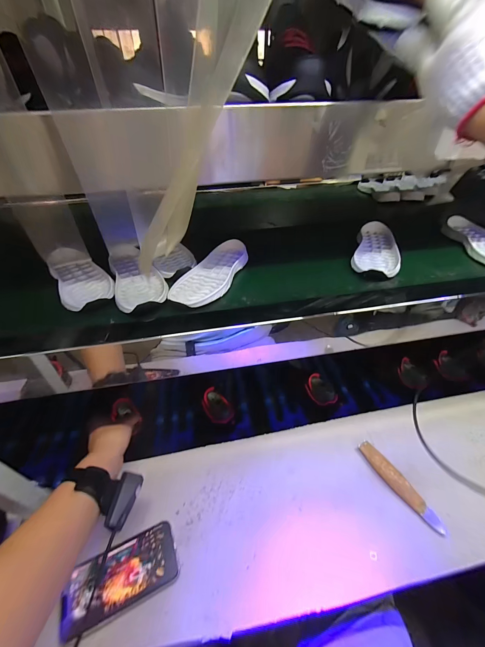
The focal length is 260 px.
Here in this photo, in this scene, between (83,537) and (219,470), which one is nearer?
(83,537)

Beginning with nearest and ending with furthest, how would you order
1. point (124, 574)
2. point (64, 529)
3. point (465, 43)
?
1. point (465, 43)
2. point (64, 529)
3. point (124, 574)

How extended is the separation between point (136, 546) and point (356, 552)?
0.347 m

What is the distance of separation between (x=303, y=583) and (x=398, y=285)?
19.19 inches

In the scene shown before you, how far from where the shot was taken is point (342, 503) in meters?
0.455

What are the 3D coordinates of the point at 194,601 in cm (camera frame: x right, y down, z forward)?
(-6.9, 39.8, 37.3)

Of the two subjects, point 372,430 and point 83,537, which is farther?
point 372,430

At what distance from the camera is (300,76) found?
30.7 cm

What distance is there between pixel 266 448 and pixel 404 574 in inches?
10.45

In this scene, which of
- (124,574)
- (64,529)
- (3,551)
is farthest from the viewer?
(124,574)

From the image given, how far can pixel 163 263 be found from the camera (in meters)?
0.489

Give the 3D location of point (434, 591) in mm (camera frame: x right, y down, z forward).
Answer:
(606, 845, 821)

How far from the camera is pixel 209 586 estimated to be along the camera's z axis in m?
0.386

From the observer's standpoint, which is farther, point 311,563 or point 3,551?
point 311,563

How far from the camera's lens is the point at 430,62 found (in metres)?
0.222

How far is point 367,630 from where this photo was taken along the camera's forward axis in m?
0.437

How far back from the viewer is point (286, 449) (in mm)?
525

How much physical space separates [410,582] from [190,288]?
555mm

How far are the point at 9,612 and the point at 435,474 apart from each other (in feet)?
1.974

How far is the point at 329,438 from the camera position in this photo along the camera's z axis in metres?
0.540

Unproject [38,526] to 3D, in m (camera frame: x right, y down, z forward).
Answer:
(-0.231, 0.229, 0.294)

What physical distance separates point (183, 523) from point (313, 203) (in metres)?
0.864

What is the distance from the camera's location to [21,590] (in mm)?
256
